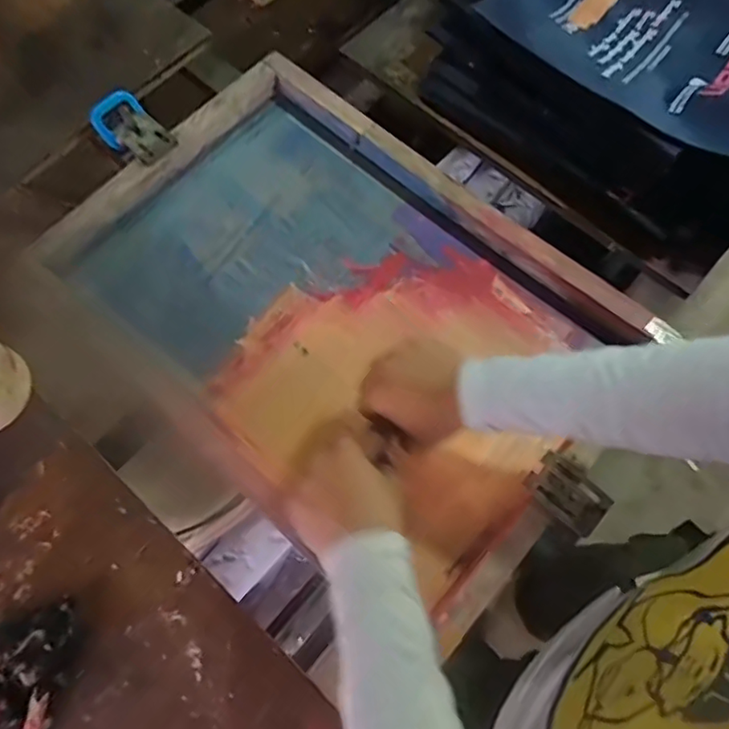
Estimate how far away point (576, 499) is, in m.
0.540
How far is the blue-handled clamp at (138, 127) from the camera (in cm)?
72.0
